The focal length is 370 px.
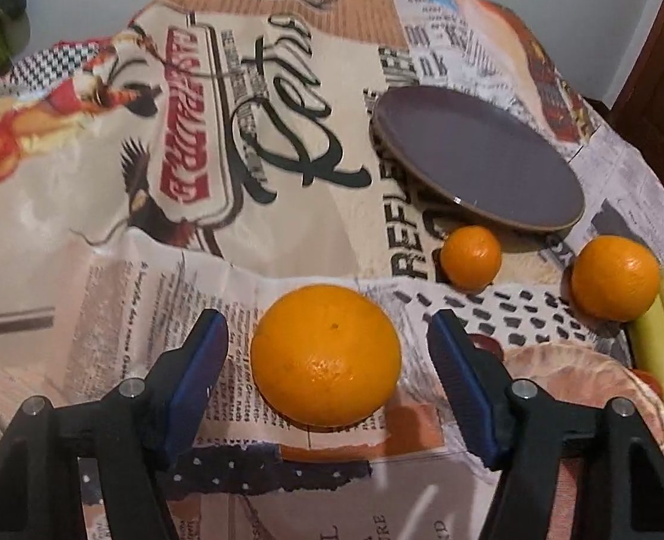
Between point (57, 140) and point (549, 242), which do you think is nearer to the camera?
point (57, 140)

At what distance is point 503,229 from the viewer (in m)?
0.239

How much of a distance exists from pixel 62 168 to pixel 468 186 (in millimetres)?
284

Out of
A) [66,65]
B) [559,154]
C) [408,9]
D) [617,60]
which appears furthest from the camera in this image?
[617,60]

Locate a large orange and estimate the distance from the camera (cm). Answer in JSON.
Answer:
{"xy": [326, 361], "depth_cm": 13.2}

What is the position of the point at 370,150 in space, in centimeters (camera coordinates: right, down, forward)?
(2.9, -8.8, 26.0)

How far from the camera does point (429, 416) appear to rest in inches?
6.34

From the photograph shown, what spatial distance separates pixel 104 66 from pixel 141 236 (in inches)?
6.72

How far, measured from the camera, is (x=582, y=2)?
3.539ft

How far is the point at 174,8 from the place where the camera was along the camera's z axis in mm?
316

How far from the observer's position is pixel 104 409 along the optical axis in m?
0.065

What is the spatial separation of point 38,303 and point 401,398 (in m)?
0.209

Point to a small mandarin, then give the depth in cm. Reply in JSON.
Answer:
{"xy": [471, 257], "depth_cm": 19.4}

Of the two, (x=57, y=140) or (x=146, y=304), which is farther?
(x=57, y=140)

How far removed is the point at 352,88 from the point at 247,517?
34.7 cm

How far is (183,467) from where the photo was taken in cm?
13.1

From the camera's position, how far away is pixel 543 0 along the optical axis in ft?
3.580

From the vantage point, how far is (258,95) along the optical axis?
0.268 meters

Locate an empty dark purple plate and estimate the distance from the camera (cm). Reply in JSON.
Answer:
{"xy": [477, 156], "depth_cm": 28.1}

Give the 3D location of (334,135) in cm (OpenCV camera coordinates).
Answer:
(0.2, -10.2, 26.6)
